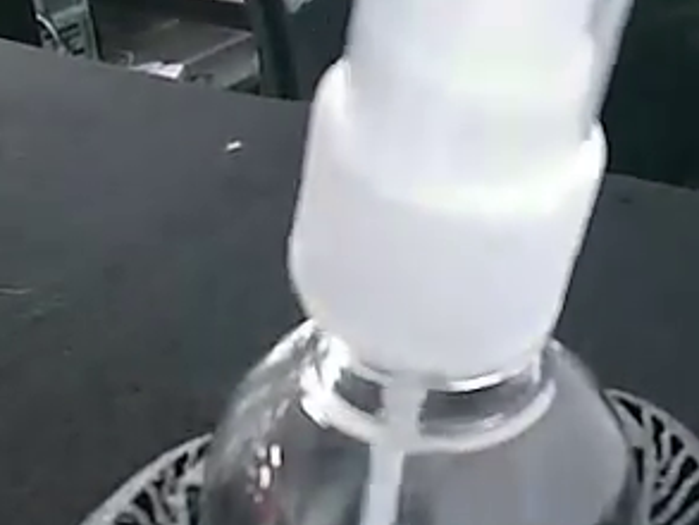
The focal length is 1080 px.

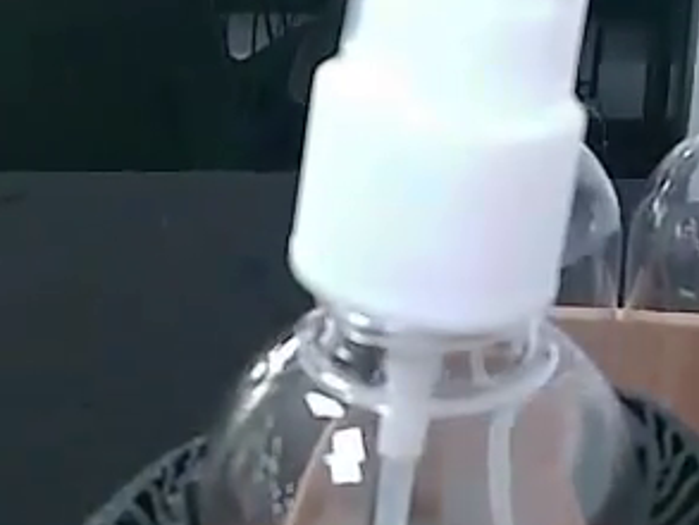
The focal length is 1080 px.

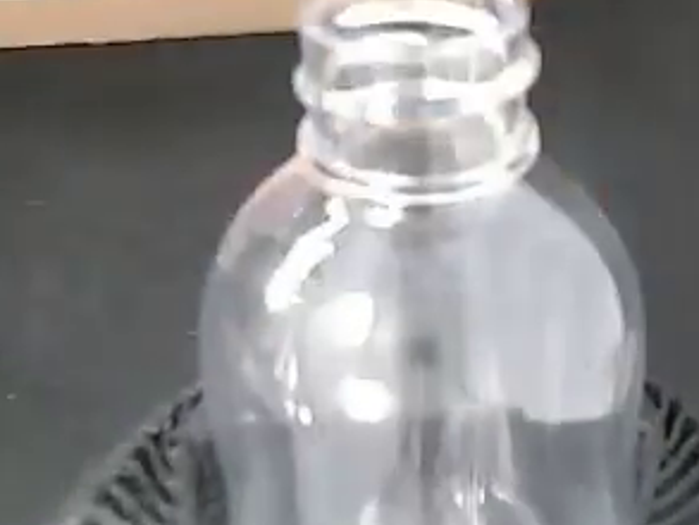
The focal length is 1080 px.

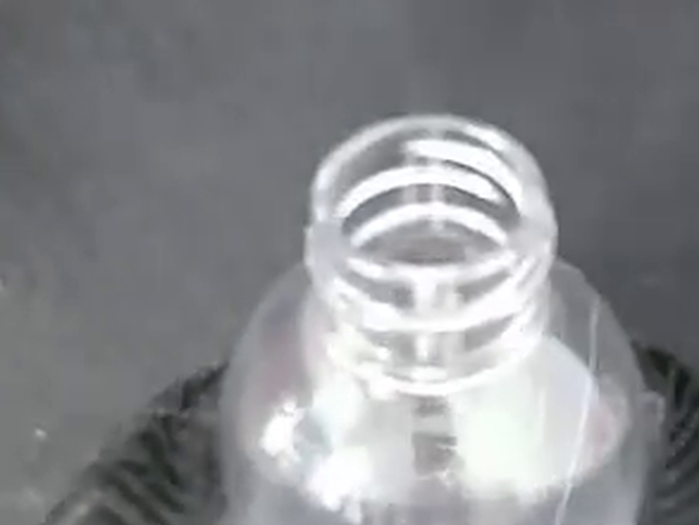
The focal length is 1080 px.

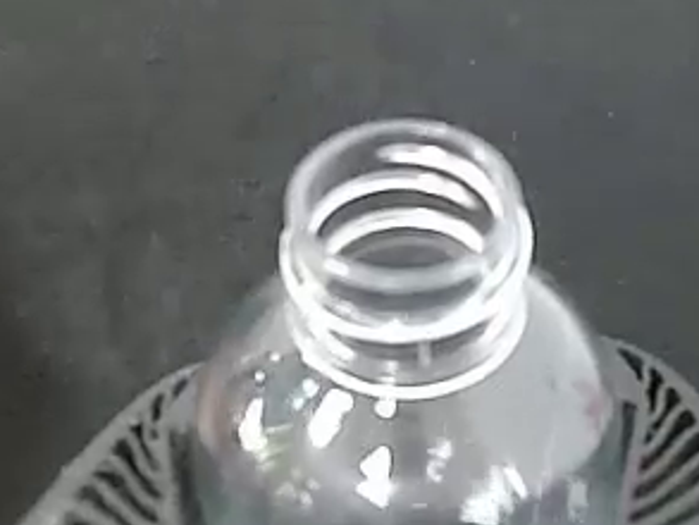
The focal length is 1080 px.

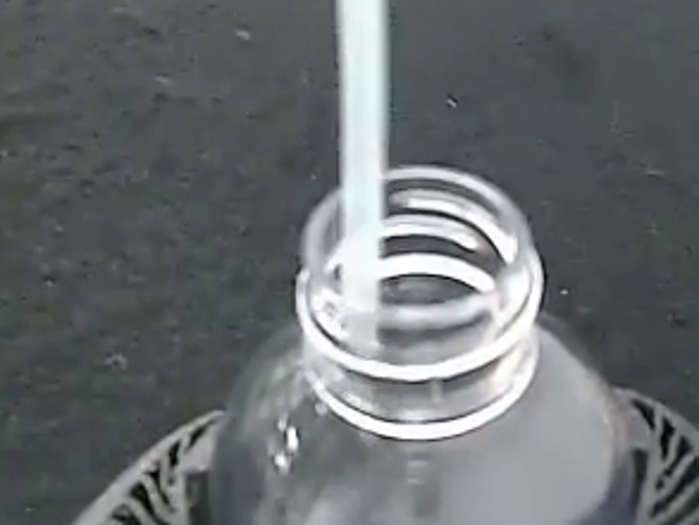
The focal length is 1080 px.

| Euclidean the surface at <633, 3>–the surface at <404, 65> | 83 millimeters |
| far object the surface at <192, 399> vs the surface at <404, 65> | the surface at <404, 65> |
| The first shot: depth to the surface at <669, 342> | 414 millimeters |
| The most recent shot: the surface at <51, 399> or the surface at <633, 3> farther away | the surface at <633, 3> |
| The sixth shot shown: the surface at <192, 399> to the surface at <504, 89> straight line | 134 millimeters |
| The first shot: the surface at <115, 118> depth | 629 millimeters |
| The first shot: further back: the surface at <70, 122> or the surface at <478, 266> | the surface at <70, 122> |
